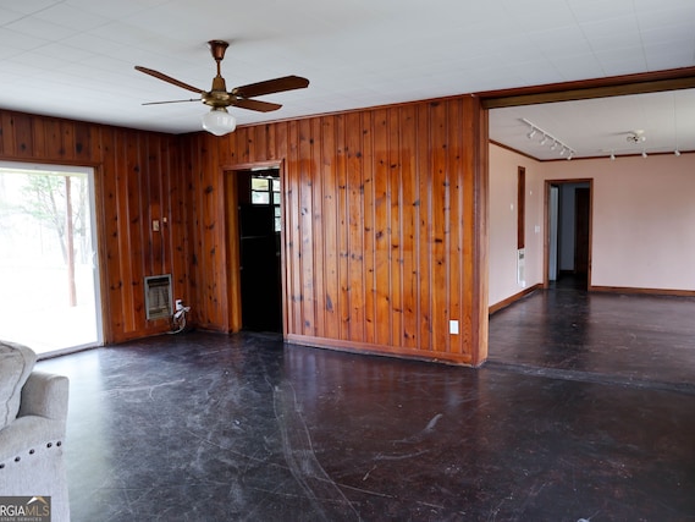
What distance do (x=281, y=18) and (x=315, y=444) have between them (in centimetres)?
250

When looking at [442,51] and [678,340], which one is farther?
[678,340]

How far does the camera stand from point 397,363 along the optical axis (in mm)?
4846

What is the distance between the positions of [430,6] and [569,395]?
2945 mm

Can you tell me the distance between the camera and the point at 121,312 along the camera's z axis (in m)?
5.96

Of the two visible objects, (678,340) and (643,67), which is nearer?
(643,67)

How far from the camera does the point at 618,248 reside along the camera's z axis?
8.96 meters

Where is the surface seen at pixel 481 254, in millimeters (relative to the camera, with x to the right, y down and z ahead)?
(1240, -56, 4594)

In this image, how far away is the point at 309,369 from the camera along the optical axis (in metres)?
4.71

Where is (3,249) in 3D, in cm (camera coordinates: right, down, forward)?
(-334, -11, 500)

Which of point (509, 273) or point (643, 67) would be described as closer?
point (643, 67)

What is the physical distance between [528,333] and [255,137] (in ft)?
12.9

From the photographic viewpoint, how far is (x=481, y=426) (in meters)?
3.31

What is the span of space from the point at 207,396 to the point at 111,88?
2645 millimetres

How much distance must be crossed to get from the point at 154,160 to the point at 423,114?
3.43 meters

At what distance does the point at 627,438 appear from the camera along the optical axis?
3.06 metres

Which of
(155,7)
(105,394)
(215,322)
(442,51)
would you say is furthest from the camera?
(215,322)

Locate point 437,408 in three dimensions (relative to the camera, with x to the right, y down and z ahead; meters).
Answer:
(0.66, 1.08, 3.64)

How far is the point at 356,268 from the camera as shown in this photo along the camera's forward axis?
527 centimetres

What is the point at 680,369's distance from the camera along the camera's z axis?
4.30m

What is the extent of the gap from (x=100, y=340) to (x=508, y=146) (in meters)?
6.13

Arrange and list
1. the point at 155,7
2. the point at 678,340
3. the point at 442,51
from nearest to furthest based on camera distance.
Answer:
1. the point at 155,7
2. the point at 442,51
3. the point at 678,340

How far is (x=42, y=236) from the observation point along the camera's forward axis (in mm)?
5367
